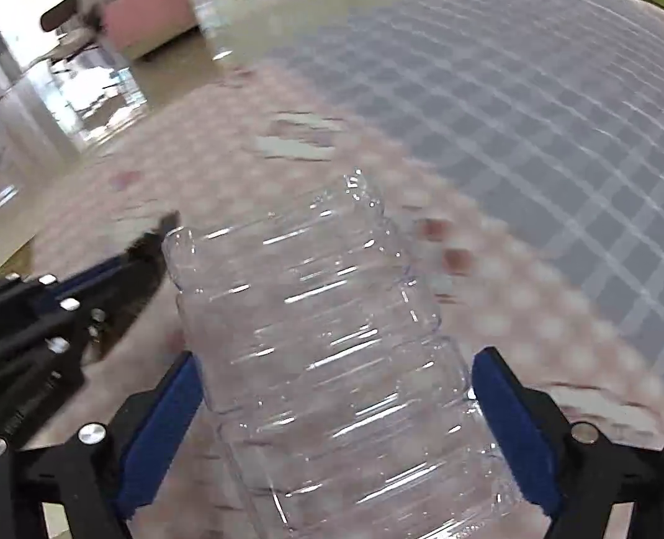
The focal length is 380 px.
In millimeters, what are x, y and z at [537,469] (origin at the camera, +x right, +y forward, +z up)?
(46, 69, -46)

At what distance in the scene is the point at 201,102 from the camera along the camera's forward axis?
0.353 metres

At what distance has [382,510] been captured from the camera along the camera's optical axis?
144 millimetres

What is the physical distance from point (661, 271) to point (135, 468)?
0.281 meters

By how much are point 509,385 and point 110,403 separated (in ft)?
0.729

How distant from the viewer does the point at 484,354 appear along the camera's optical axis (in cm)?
10.5

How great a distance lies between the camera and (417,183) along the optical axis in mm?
247

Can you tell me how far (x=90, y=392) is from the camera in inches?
8.10

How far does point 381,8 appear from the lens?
1.372ft

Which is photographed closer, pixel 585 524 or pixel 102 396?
pixel 585 524

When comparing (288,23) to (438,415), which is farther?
(288,23)

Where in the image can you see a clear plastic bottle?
[333, 334]

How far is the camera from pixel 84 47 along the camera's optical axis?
2201 millimetres

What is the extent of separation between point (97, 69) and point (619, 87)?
3556 mm

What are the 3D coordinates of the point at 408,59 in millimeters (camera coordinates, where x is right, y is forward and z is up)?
(76, 334, 208)

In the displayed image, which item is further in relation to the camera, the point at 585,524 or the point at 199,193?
the point at 199,193

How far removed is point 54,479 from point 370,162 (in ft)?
0.843

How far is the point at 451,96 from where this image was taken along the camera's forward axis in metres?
0.292
